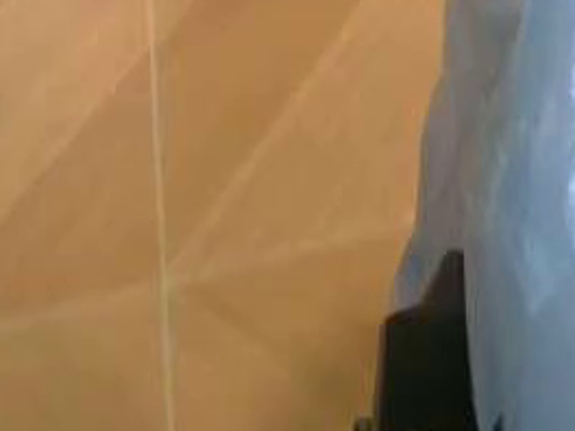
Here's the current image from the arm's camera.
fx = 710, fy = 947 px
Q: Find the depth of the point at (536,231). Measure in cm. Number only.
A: 8.5
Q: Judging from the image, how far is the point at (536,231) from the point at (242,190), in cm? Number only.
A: 56.2
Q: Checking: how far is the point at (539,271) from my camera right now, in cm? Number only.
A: 8.4
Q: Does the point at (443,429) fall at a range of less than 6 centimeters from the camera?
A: no
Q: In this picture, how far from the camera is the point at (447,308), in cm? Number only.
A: 11.3
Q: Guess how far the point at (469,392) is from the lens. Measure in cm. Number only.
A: 10.0
